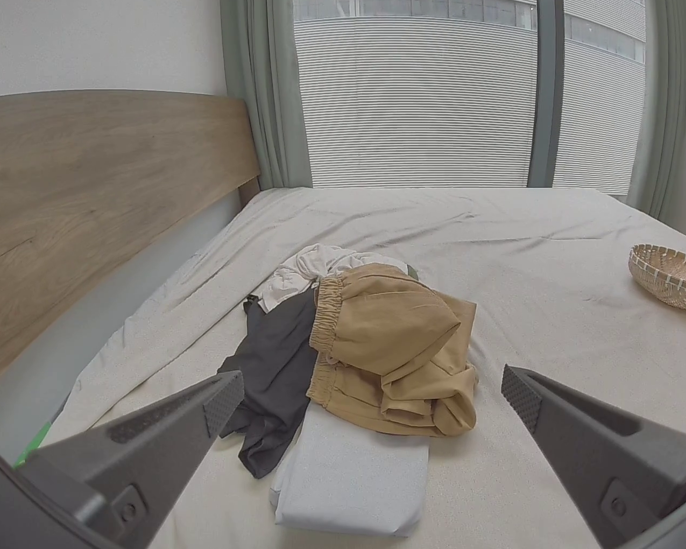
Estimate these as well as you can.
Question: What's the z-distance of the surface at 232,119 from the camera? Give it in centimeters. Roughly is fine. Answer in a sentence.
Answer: The camera sees the surface at 232,119 at a depth of 106 cm.

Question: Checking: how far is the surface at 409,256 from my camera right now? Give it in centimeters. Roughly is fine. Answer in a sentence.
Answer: The surface at 409,256 appears at a camera distance of 73 cm.

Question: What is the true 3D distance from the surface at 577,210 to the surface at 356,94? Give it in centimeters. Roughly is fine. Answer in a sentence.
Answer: distance from the surface at 577,210 to the surface at 356,94 is roughly 121 cm

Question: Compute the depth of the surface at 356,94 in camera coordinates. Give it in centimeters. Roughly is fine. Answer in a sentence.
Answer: Relative to the camera, the surface at 356,94 sits at a depth of 125 cm.

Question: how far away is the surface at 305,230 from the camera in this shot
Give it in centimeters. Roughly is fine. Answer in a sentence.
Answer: The estimated depth of the surface at 305,230 from the camera is 90 cm.

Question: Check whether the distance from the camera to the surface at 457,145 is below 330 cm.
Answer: Yes.

